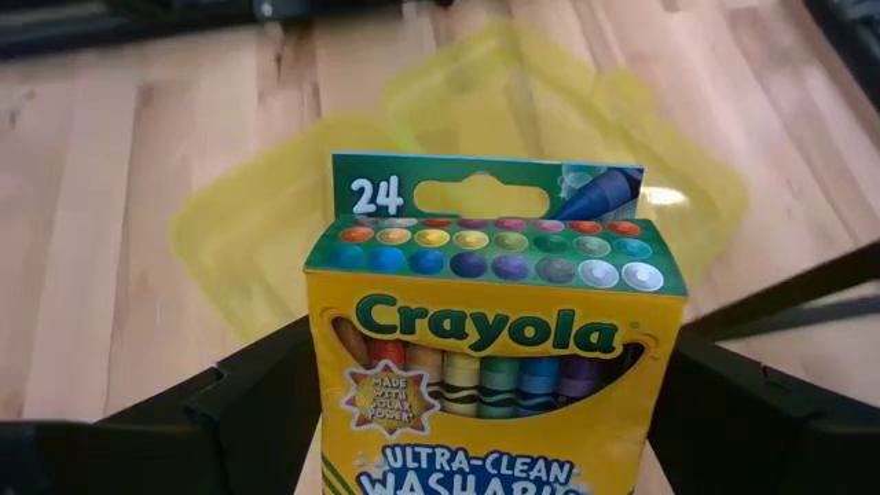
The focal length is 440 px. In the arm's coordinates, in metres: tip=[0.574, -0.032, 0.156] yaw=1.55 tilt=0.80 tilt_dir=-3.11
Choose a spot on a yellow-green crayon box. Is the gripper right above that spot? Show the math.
Yellow-green crayon box: at (488, 330)
Going straight down, the gripper lands at: (488, 323)
Error right in the picture ~ -0.002 m
Error up in the picture ~ -0.010 m
Picture right, in the arm's axes = (cos(yaw), sin(yaw)) = (cos(1.55), sin(1.55)) = (0.021, 1.000)
Picture up, in the arm's axes = (-sin(yaw), cos(yaw)) = (-1.000, 0.021)
Move = error right * picture right + error up * picture up = -0.002 * (0.021, 1.000) + (-0.010) * (-1.000, 0.021) = (0.010, -0.002) m
Target = tip + move = (0.574, -0.032) + (0.010, -0.002) = (0.584, -0.034) m
Distance to move = sqrt(0.010**2 + (-0.002)**2) = 0.010 m
Lined up (within 0.02 m)? 0.010 < 0.02, so yes
